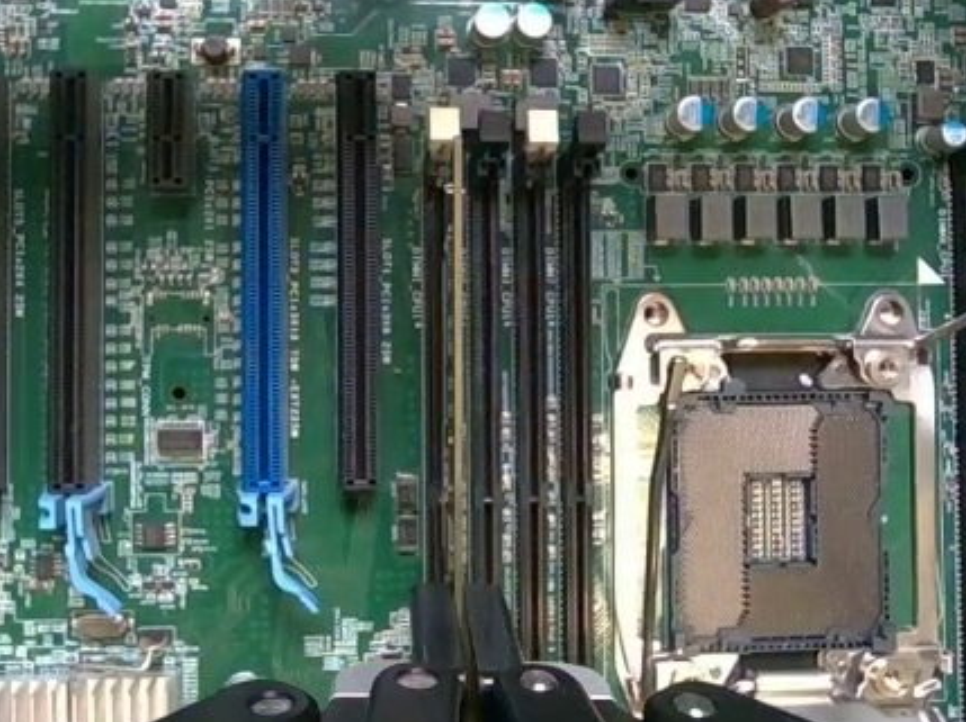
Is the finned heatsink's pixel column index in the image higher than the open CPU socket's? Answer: no
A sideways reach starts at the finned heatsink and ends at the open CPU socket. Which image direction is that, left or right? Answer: right
